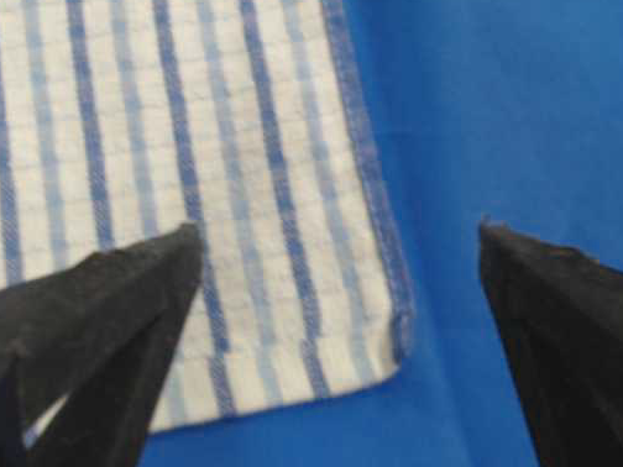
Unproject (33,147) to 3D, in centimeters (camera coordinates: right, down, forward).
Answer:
(-7.9, -2.5, 22.6)

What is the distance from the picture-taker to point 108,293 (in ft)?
0.389

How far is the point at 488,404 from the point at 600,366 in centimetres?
11.4

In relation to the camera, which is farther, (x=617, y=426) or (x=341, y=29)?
(x=341, y=29)

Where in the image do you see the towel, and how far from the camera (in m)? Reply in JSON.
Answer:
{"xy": [195, 109], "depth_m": 0.231}

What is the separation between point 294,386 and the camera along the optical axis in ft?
0.702

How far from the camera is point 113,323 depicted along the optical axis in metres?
0.121

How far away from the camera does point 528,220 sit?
0.223 m

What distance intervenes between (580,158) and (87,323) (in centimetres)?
16.4

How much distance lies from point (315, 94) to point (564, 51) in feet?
0.254

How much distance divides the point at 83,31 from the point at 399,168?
10.4 cm

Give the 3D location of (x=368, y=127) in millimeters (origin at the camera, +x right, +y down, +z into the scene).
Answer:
(17, -31, 232)

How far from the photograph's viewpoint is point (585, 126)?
231 millimetres

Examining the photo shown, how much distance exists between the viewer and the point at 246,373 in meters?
0.215

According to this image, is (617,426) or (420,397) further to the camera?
(420,397)

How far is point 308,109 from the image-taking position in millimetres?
232

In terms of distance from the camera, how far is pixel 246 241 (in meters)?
0.223
